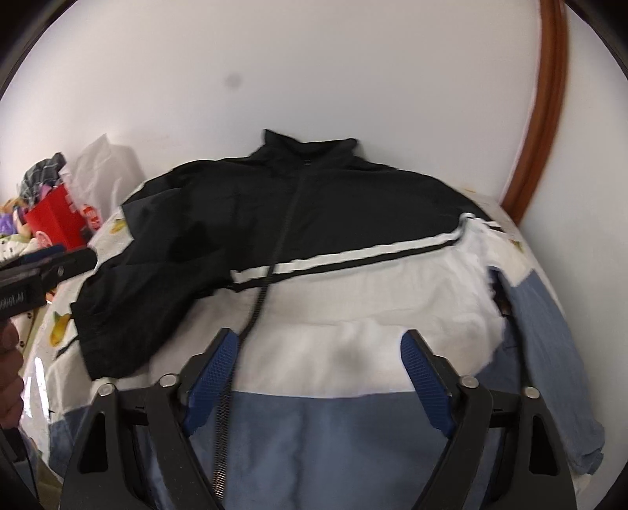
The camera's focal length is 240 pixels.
How far does the camera sit from the jacket near [314, 220]? Answer: about 36.4cm
Does the surface at [205, 399] fall at a range of less than 10cm from the camera? (Y/N) Answer: Y
Estimate depth: the surface at [259, 380]. Answer: about 18.1cm
the camera and the surface at [384, 117] less than 60cm apart? (Y/N) Answer: Y
Is the surface at [373, 402] nearer than 28cm to the camera or not? (Y/N) Answer: Y
